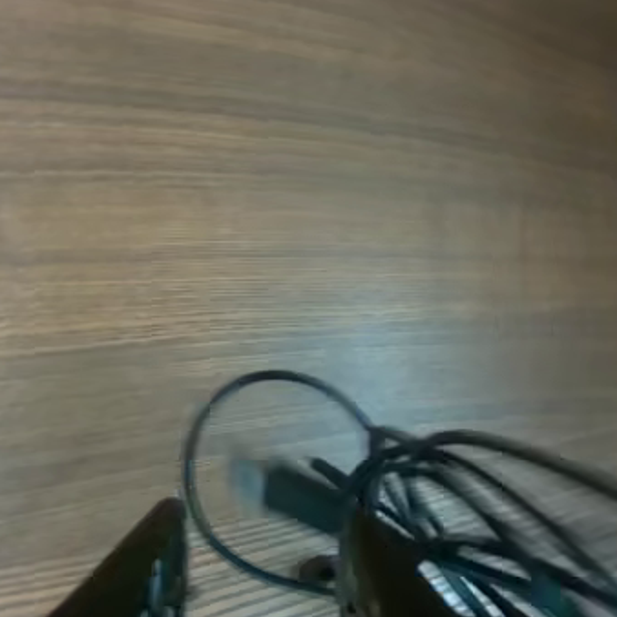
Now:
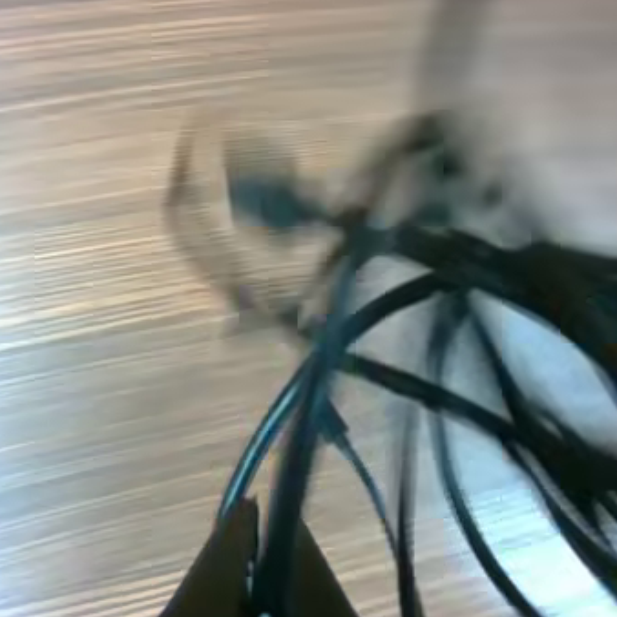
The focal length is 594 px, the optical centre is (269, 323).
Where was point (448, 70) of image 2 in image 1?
[363, 190]
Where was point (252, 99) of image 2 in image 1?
[237, 191]
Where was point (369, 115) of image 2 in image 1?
[313, 213]
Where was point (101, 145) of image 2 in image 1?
[131, 207]
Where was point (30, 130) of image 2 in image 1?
[81, 190]
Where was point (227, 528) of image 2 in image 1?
on the gripper
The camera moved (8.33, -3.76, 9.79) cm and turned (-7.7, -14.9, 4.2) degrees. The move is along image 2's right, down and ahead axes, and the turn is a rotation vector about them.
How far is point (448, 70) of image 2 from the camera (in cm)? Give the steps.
Same point in image 1: (363, 190)
Lens distortion: small
With the camera's turn undone = (363, 190) rotated by (7.7, 14.9, -4.2) degrees = (525, 74)
Disparity in x = 525 - 448 = 77 px
Pixels from centre = 525 - 269 = 256 px
Depth = (focal length × move right - pixels from centre × move ahead) / disparity = (594 × 8.33 - 256 × 9.79) / 77 = (4948.02 - 2506.24) / 77 = 2441.78 / 77 = 31.7 cm
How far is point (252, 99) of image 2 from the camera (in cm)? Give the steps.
Same point in image 1: (237, 191)
Lens distortion: small
With the camera's turn undone = (237, 191) rotated by (7.7, 14.9, -4.2) degrees = (382, 97)
Disparity in x = 382 - 252 = 130 px
Pixels from centre = 382 - 269 = 113 px
Depth = (focal length × move right - pixels from centre × move ahead) / disparity = (594 × 8.33 - 113 × 9.79) / 130 = (4948.02 - 1106.27) / 130 = 3841.75 / 130 = 29.6 cm
